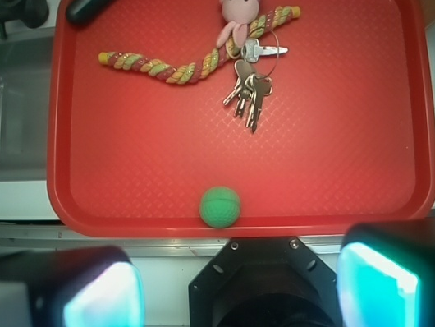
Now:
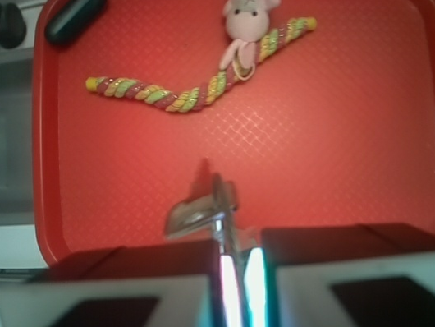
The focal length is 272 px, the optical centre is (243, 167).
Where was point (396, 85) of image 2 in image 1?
[372, 67]
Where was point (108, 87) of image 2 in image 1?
[117, 60]
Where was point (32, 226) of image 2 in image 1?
[42, 181]
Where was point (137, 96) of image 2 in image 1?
[142, 69]
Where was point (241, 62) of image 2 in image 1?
[235, 41]
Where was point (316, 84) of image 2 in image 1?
[299, 64]
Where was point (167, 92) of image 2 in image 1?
[167, 65]
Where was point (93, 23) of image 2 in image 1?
[108, 7]
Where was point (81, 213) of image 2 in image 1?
[87, 170]
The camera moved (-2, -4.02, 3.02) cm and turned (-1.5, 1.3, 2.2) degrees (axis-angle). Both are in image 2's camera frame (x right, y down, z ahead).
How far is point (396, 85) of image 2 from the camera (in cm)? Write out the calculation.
In image 1: (372, 67)
Lens distortion: too large to triangulate
Estimated depth ~ 25.5 cm
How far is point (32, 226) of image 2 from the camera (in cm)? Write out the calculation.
In image 1: (42, 181)
Lens distortion: too large to triangulate
Estimated depth ~ 24.5 cm
